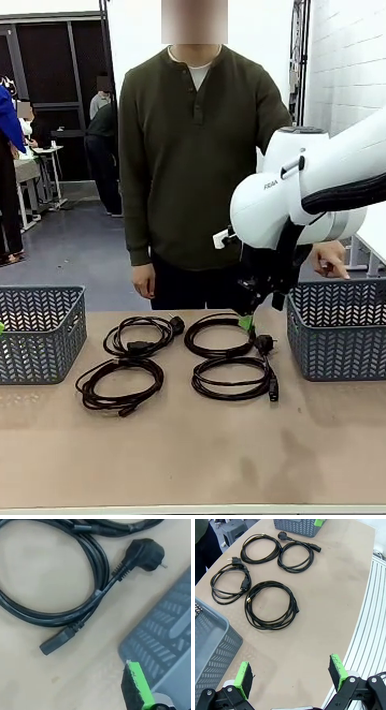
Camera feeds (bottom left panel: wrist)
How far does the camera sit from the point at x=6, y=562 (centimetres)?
26.7 centimetres

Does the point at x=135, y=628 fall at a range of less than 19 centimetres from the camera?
no

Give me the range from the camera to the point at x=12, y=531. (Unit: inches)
10.2 inches

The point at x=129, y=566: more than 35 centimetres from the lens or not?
no

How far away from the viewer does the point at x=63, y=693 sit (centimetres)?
32.2 centimetres

